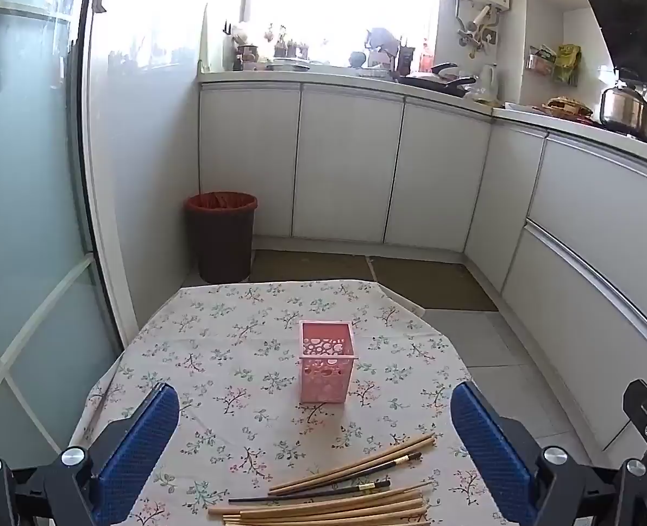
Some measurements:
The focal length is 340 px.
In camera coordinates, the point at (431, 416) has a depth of 0.46 m.
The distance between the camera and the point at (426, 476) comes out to 0.36 m.
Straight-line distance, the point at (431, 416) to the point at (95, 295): 0.57 m.
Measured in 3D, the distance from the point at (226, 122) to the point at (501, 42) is 1.61 m.
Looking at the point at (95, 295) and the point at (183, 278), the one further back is the point at (183, 278).
